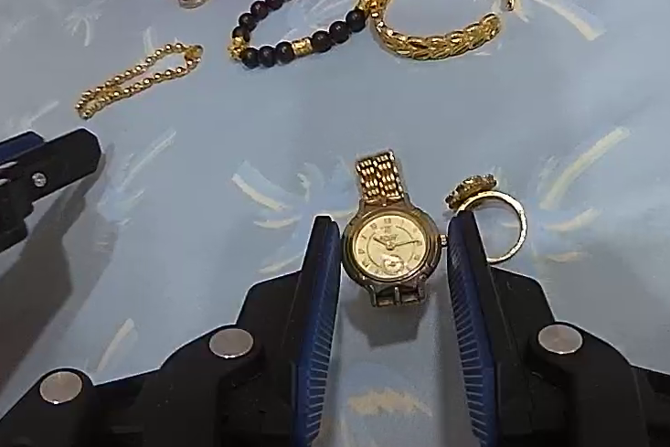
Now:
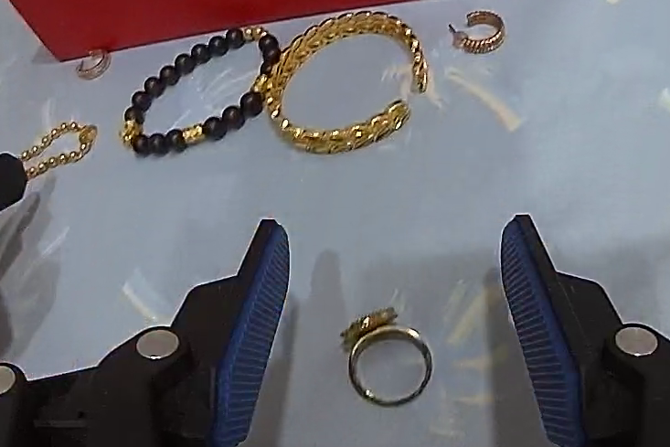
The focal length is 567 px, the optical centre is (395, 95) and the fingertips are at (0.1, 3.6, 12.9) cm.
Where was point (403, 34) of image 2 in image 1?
out of view
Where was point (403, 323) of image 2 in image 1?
[502, 190]
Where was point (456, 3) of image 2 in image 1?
out of view
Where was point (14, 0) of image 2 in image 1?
out of view
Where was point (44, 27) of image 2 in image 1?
out of view
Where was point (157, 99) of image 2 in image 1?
[263, 20]
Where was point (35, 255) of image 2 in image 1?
[141, 156]
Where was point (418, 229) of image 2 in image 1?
[511, 119]
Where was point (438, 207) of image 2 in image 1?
[528, 101]
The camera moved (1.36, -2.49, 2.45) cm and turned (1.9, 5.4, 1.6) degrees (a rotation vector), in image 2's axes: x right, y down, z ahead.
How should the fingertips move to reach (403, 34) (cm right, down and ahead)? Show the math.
Match in image 1: out of view, so can't triangulate
Depth ~ 20.3 cm
Right of the camera = (x - centre x) * depth / focal length = (403 - 395) * 20.3 / 567 = 0.3 cm
Down from the camera = (y - centre y) * depth / focal length = (34 - 95) * 20.3 / 567 = -2.2 cm
Offset = (right, down, depth) - fingertips = (0.3, -2.2, 20.3) - (0.1, 3.6, 12.9) = (0.2, -5.8, 7.4) cm
Between the fingers? no
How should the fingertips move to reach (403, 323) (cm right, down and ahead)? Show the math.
Match in image 1: (502, 190)
Lens distortion: too large to triangulate
Depth ~ 13.5 cm
Right of the camera ~ 0.2 cm
Down from the camera ~ 5.8 cm
Offset = (right, down, depth) - fingertips = (0.2, 5.8, 13.5) - (0.1, 3.6, 12.9) = (0.1, 2.2, 0.6) cm
Between the fingers? no
